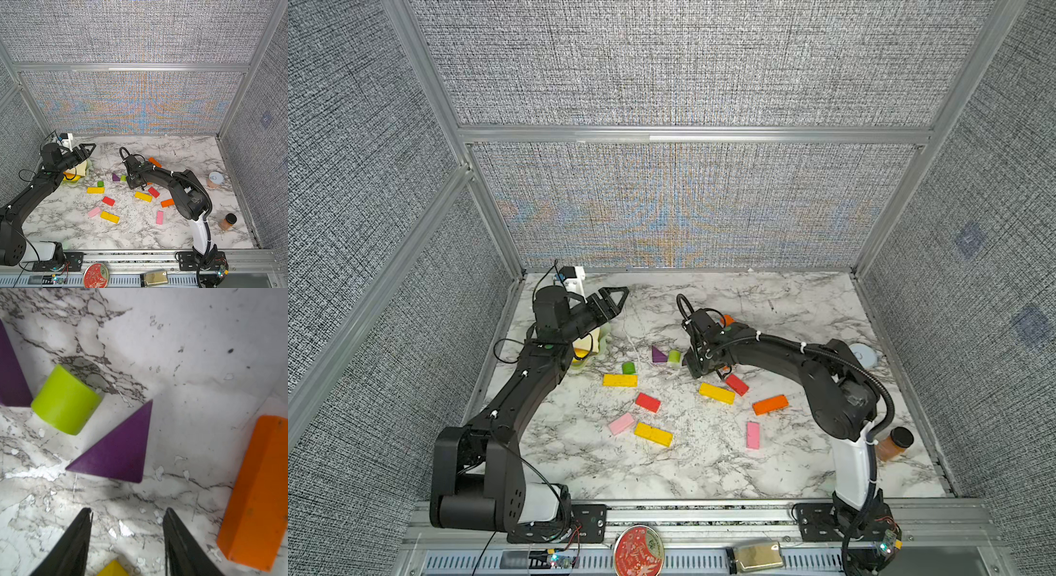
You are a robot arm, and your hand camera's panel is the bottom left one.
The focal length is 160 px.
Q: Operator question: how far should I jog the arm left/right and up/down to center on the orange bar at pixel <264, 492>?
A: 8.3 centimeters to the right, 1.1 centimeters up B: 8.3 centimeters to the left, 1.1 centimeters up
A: A
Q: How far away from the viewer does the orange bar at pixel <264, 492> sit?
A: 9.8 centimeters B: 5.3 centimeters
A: A
